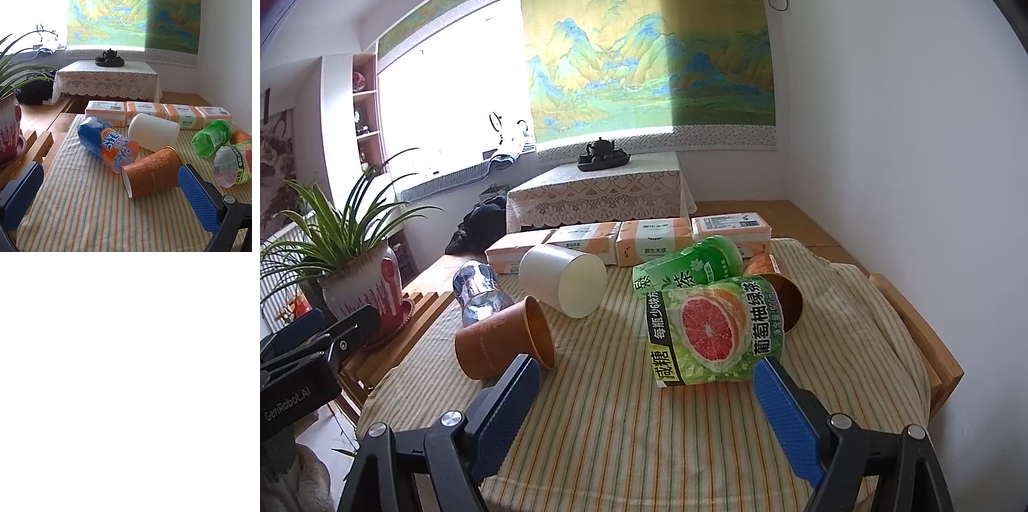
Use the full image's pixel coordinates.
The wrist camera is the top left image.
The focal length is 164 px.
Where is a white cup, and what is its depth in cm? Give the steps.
Position in the image: (153, 132)
Edges: (148, 149), (157, 117)
Apparent size = √((157 − 148)² + (149 − 117)²) = 33 px
Actual size ≈ 6.9 cm
Depth = focal length × actual size ÷ apparent size = 164 × 6.9 ÷ 33 = 34.3 cm
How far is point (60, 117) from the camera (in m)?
1.157
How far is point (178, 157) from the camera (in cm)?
23.1
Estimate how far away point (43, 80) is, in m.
1.278
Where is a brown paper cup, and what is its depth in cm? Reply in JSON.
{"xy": [153, 171], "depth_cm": 22.2}
